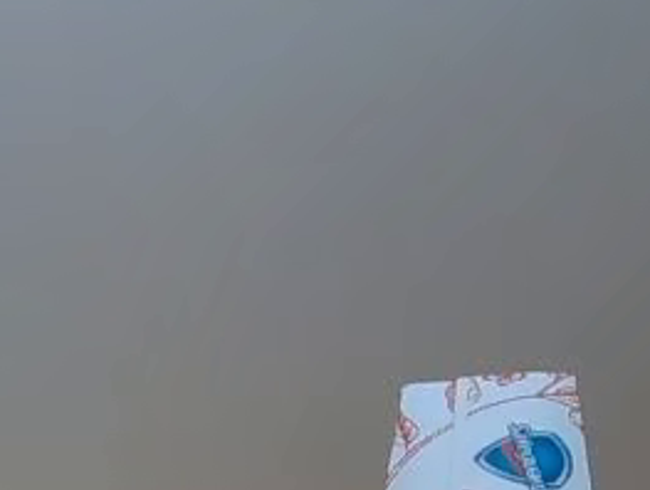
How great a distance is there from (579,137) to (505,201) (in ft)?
0.129

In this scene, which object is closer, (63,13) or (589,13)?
(589,13)

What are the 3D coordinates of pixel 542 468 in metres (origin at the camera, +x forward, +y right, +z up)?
(0.156, 0.036, -0.037)

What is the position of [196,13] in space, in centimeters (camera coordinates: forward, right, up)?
(44.0, -5.4, 9.8)

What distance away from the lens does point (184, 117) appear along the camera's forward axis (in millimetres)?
445

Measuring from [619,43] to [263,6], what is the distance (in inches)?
5.90

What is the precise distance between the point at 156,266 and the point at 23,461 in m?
0.125

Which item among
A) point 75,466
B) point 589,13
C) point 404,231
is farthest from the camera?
point 75,466

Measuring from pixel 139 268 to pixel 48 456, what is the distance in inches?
4.25

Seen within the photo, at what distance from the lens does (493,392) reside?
176 mm

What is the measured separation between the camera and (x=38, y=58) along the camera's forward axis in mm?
467

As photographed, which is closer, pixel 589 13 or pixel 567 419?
pixel 567 419

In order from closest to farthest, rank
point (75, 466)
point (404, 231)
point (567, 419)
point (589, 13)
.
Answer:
point (567, 419)
point (589, 13)
point (404, 231)
point (75, 466)

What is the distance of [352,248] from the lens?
16.69 inches

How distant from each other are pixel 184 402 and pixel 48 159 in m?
0.128

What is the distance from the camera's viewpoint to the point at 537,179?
0.397 meters

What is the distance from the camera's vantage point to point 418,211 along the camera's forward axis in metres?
0.414

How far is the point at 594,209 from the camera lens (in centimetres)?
39.0

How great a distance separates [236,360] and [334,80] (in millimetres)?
131

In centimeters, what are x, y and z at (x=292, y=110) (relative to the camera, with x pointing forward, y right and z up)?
(42.9, -1.3, 5.7)

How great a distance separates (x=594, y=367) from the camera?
0.393 metres

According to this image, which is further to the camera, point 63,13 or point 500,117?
point 63,13

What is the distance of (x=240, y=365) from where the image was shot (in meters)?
0.444
